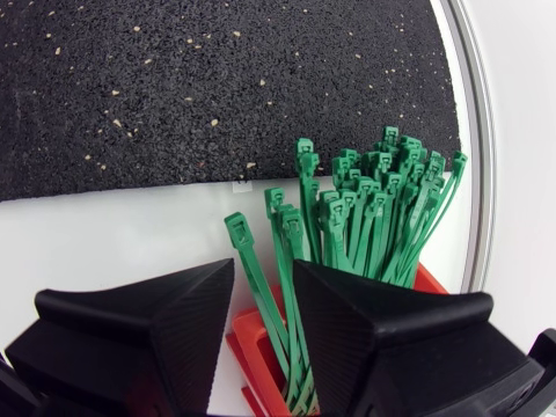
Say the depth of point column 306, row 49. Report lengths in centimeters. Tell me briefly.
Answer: Estimated at 18.5 cm.
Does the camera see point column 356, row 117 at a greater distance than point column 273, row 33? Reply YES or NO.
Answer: YES
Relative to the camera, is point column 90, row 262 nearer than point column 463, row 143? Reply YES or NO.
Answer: YES
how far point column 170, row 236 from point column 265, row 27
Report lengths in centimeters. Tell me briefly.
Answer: Roughly 17.3 cm.
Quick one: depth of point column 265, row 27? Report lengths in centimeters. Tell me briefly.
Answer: Around 16.9 cm.
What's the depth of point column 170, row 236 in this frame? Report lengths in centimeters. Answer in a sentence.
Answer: It's roughly 17.1 cm from the lens.
